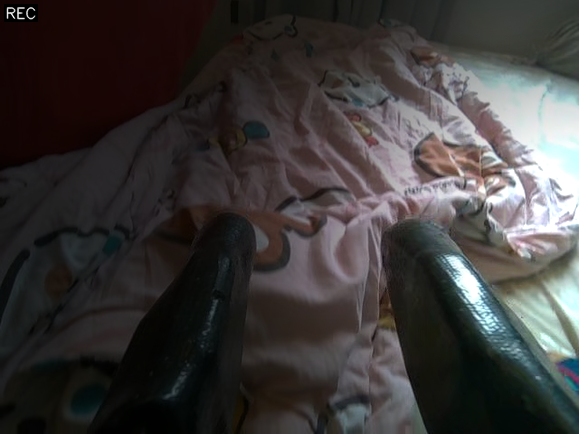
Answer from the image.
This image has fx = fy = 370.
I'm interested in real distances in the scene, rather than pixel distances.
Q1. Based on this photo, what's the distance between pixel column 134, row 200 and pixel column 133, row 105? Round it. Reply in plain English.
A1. About 8 inches.

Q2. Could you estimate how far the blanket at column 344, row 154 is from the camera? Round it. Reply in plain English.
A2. Approximately 26 inches.

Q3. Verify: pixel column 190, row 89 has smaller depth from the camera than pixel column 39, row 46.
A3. no

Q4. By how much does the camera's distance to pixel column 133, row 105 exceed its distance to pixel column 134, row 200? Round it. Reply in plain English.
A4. Pixel column 133, row 105 is farther by 5 inches.

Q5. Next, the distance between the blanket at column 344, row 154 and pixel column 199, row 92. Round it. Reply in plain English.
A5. I get 14 inches.

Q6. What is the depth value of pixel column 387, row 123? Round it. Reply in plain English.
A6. About 31 inches.

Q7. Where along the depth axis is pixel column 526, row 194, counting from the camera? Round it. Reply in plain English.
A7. About 24 inches from the camera.

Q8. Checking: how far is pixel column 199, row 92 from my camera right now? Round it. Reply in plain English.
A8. I'd estimate 31 inches.

